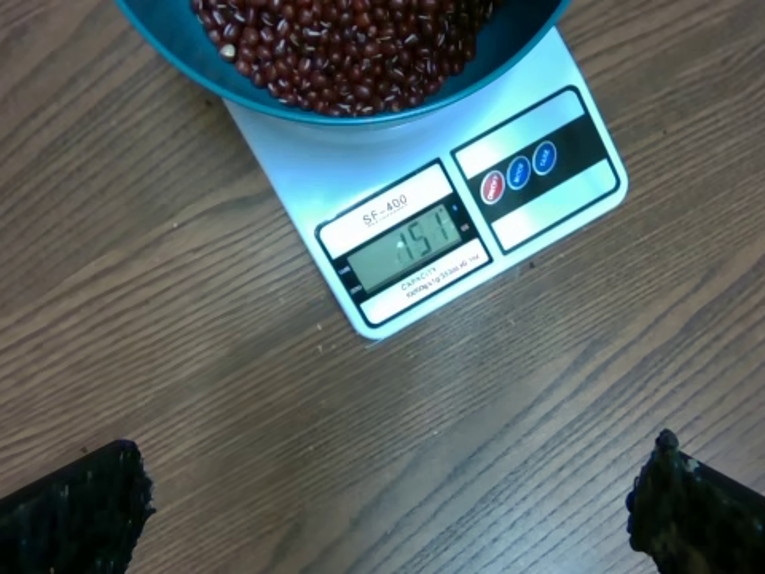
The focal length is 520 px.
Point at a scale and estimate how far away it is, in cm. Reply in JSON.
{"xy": [440, 209], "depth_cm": 24.3}
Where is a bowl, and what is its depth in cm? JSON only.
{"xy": [354, 56], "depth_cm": 20.4}
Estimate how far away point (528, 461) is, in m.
0.266
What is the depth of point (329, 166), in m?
0.237
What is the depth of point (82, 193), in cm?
25.3
